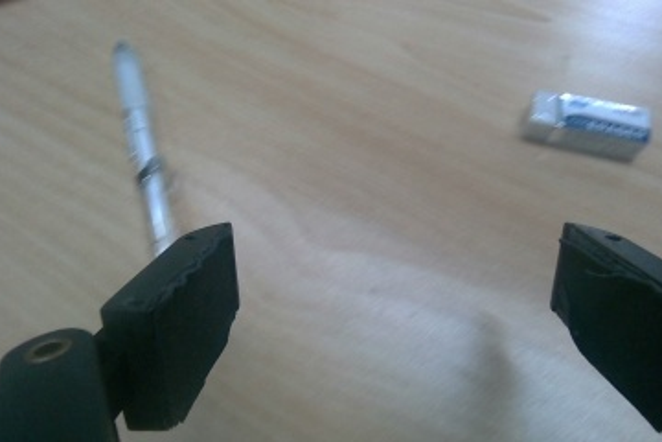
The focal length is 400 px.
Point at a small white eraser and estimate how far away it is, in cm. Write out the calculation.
Location: (589, 124)
Endpoints: (526, 113), (649, 136)
Size in pixels = sqrt((649 - 526)^2 + (136 - 113)^2) = 125 px
Actual size: about 4.5 cm
Depth = focal length * actual size / size in pixels = 400 * 4.5 / 125 = 14.4 cm
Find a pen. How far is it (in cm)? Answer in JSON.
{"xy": [148, 161], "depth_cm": 15.2}
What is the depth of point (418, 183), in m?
0.155
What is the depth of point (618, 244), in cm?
8.0
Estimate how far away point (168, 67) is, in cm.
19.1
